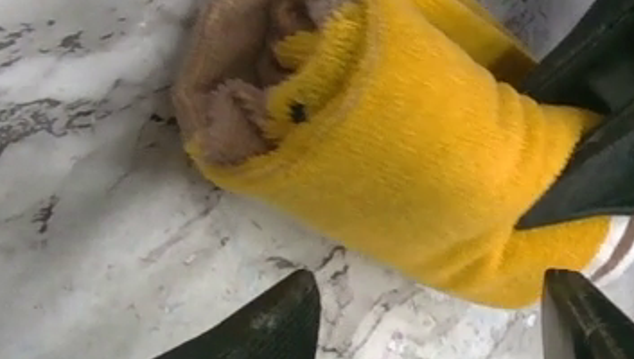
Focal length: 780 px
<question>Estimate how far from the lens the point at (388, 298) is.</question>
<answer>9.6 inches</answer>
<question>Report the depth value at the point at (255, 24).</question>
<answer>6.9 inches</answer>
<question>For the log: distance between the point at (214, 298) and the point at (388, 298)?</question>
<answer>2.5 inches</answer>
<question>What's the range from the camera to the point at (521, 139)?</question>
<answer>7.1 inches</answer>
